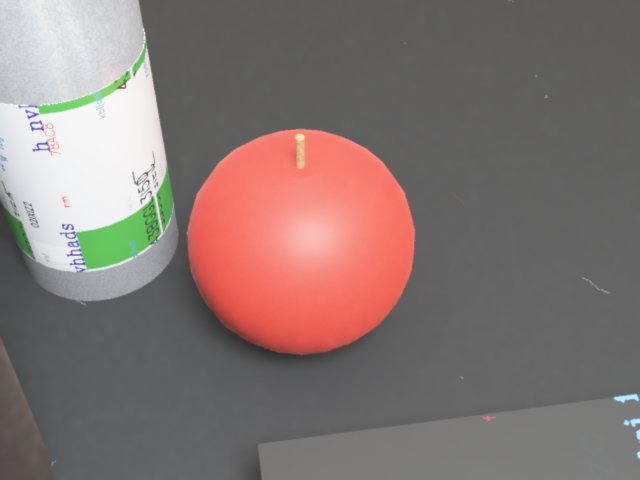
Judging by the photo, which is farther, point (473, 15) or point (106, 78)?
point (473, 15)

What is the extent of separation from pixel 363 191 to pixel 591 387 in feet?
0.312

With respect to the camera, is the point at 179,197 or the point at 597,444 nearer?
the point at 597,444

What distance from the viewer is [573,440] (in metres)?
0.219

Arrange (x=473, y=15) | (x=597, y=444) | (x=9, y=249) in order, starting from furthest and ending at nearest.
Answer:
(x=473, y=15) → (x=9, y=249) → (x=597, y=444)

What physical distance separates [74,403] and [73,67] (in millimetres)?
101

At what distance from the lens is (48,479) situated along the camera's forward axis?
221mm

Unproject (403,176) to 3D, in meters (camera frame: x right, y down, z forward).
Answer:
(0.031, -0.024, 0.321)

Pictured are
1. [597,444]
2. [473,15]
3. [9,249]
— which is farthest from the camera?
[473,15]

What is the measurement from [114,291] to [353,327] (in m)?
0.087

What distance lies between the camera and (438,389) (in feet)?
0.852

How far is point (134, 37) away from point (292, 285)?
0.257 feet

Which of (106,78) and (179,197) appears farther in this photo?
(179,197)

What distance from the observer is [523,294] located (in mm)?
284

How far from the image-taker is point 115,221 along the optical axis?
10.19 inches

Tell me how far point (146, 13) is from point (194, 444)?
22.1 centimetres

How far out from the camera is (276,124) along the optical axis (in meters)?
0.341

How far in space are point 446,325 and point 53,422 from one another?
124 mm

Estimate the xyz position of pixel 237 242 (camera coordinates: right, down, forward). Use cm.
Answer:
(-2.2, 0.1, 22.9)

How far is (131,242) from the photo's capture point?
0.269m

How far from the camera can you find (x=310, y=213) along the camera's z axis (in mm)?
226

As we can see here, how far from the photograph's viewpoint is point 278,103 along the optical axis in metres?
0.349

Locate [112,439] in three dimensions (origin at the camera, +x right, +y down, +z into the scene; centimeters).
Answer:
(-6.0, 5.7, 24.8)
